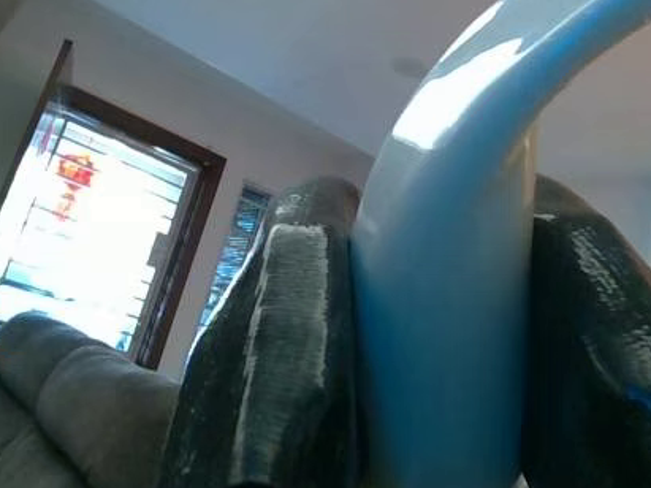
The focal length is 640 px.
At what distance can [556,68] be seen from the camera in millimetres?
61

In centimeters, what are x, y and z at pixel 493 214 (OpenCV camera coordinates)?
(1.7, -0.3, 6.4)

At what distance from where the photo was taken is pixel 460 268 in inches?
2.55

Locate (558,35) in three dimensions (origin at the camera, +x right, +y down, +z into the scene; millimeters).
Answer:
(22, -20, 60)

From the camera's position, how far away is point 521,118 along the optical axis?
63 millimetres

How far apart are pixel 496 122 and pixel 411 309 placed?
0.020 m

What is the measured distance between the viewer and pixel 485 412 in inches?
2.74

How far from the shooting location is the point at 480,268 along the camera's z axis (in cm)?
6.5

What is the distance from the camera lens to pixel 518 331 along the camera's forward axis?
0.224ft

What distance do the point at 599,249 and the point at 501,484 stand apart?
0.092 ft

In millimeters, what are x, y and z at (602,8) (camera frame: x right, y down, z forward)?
(26, -22, 59)

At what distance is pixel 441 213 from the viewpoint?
6.3 cm

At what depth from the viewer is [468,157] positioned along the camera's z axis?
63 millimetres

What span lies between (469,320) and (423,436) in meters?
0.014

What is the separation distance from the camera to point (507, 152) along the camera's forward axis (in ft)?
0.208

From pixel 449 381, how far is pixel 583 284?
0.055ft
